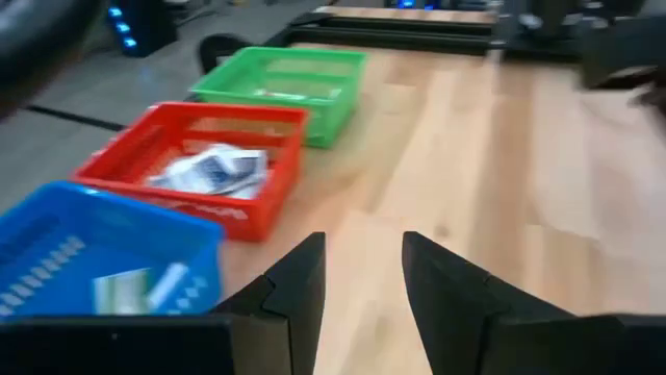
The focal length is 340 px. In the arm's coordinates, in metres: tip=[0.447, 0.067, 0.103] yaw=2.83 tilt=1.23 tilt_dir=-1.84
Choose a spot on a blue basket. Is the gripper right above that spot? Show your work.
Blue basket: pixel (88, 255)
Going straight down, the gripper lands: below the picture
Gap right in the picture ≈ -0.214 m
Gap up in the picture ≈ 0.094 m
Picture right, in the arm's axes = (cos(yaw), sin(yaw)) = (cos(2.83), sin(2.83)) = (-0.952, 0.307)
Picture up, in the arm's axes = (-sin(yaw), cos(yaw)) = (-0.307, -0.952)
Move = gap right × picture right + gap up × picture up = -0.214 × (-0.952, 0.307) + 0.094 × (-0.307, -0.952) = (0.175, -0.155) m
New position = tip + move = (0.447, 0.067) + (0.175, -0.155) = (0.622, -0.088) m
Distance to move = √(0.175² + (-0.155)²) = 0.234 m
Lined up (within 0.02 m)? 0.234 ≥ 0.02, so no
